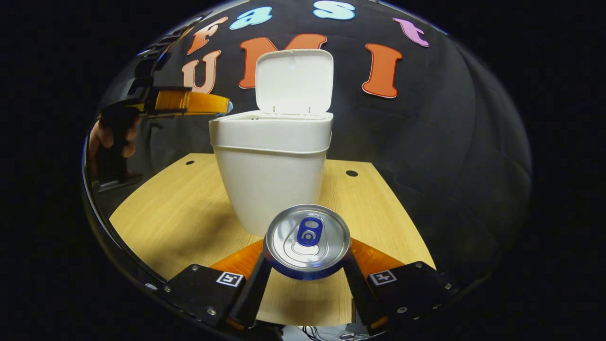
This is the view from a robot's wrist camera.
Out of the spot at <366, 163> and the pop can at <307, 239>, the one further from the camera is the spot at <366, 163>.
